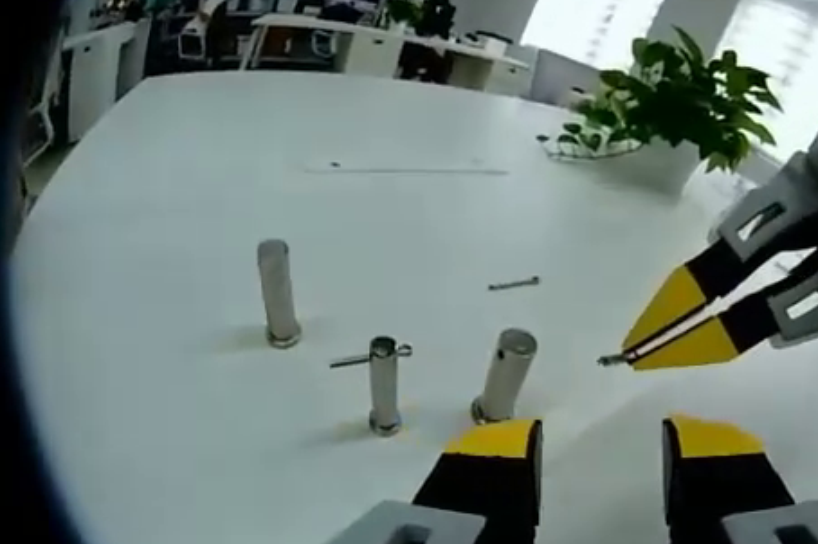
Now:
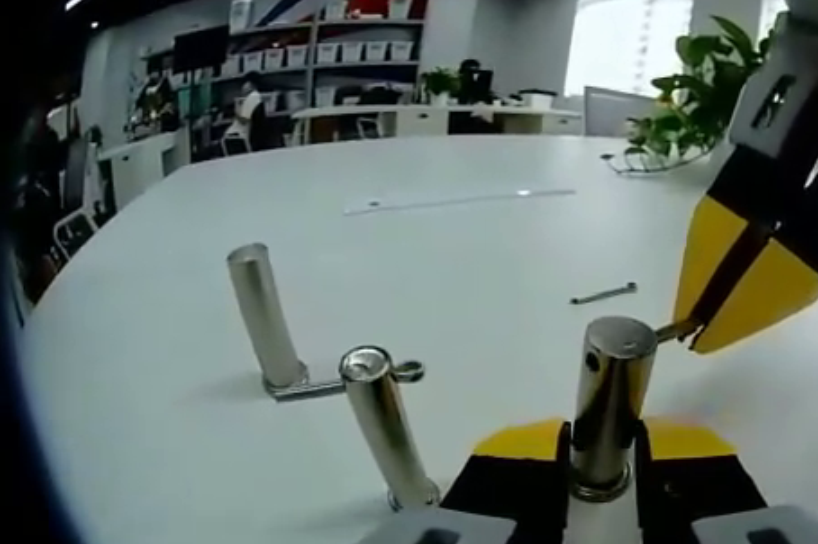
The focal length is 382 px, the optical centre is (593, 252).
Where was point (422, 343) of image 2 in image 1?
[381, 308]
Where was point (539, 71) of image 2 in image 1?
[501, 16]
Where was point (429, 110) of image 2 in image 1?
[385, 37]
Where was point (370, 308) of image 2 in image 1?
[339, 274]
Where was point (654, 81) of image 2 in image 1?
[603, 74]
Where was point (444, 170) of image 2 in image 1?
[394, 128]
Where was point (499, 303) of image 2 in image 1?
[436, 281]
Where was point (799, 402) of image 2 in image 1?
[639, 391]
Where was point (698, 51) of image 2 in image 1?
[652, 54]
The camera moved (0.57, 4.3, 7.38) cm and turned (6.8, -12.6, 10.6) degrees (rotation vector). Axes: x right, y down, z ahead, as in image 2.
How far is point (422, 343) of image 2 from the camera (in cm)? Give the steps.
In image 1: (381, 308)
Lens distortion: too large to triangulate
Depth by eye ≈ 17.6 cm
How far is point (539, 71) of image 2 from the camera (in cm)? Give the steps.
In image 1: (501, 16)
Lens distortion: too large to triangulate
Depth by eye ≈ 485.4 cm
